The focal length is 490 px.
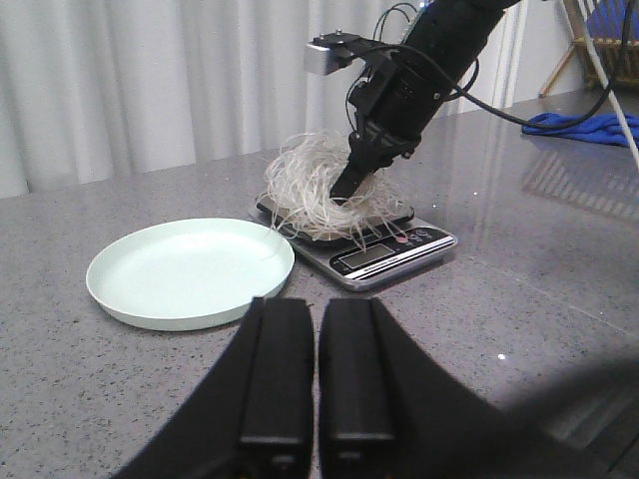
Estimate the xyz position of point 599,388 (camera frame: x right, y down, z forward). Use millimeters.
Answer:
(192, 118, 340)

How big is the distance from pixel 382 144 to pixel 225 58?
476 mm

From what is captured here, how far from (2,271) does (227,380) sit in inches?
19.69

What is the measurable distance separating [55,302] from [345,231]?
0.27 m

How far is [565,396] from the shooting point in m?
0.33

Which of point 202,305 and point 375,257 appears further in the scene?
point 375,257

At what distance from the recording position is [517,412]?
32.1cm

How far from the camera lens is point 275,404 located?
0.251 ft

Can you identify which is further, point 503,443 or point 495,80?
point 495,80

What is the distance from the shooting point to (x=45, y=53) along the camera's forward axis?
2.146 feet

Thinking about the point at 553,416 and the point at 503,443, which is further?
the point at 553,416

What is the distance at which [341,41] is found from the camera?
0.41 meters

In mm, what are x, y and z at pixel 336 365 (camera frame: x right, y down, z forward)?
(3, 27, 89)

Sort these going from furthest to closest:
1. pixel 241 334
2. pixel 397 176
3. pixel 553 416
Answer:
pixel 397 176 → pixel 553 416 → pixel 241 334

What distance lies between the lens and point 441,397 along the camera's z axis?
7.4 centimetres

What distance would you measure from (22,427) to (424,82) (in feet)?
1.23

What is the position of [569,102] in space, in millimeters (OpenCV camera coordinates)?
(669, -309, 1324)

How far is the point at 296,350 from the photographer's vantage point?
0.299 feet

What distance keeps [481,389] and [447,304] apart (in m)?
0.10

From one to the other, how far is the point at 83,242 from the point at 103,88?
279mm

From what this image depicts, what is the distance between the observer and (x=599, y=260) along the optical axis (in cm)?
50.9

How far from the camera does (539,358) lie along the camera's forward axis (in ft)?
1.21

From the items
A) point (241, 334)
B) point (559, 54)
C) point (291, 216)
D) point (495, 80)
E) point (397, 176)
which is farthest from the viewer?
point (559, 54)
